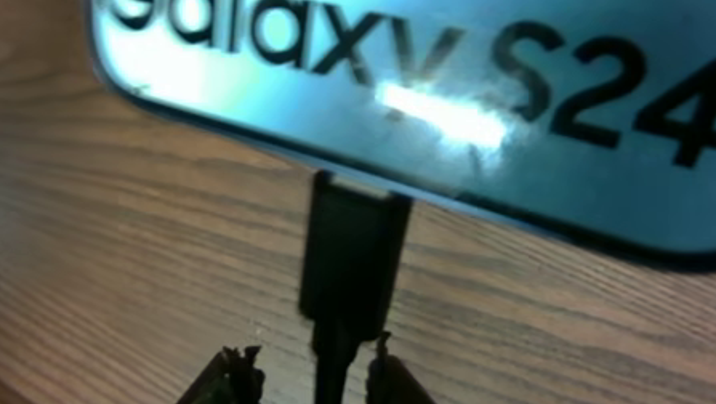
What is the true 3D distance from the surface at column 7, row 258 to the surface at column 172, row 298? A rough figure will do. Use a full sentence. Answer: The actual distance between the surface at column 7, row 258 and the surface at column 172, row 298 is close to 0.11 metres.
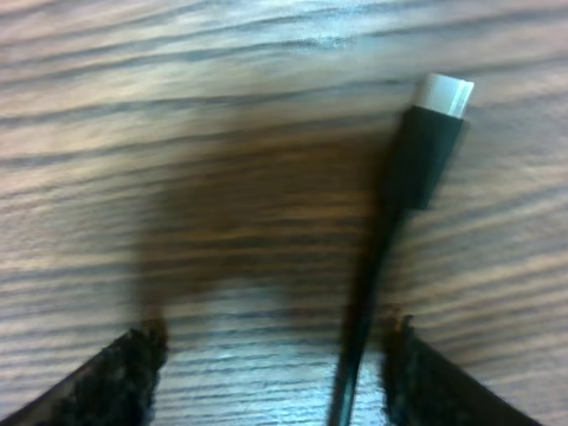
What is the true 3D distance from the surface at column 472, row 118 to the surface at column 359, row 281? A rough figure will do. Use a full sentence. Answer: The actual distance between the surface at column 472, row 118 and the surface at column 359, row 281 is close to 0.05 metres.
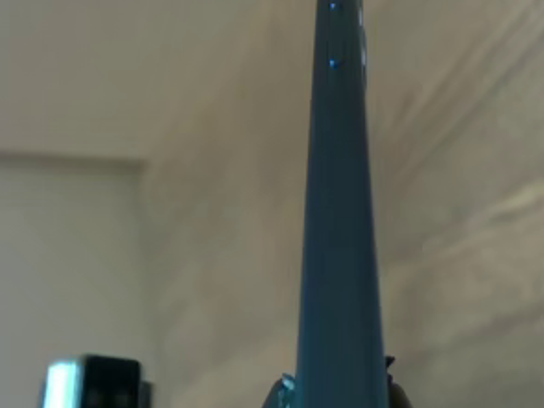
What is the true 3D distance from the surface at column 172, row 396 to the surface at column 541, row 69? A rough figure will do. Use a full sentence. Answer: The actual distance between the surface at column 172, row 396 and the surface at column 541, row 69 is close to 0.76 metres.
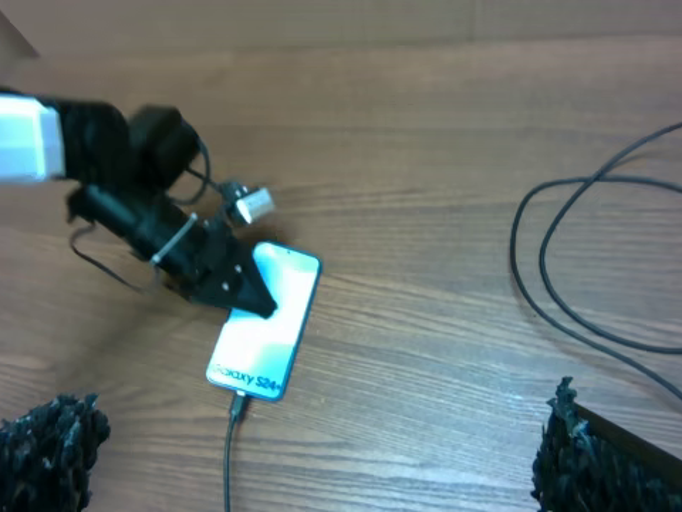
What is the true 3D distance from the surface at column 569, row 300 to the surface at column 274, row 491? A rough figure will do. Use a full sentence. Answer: The actual distance between the surface at column 569, row 300 and the surface at column 274, row 491 is close to 0.32 metres.
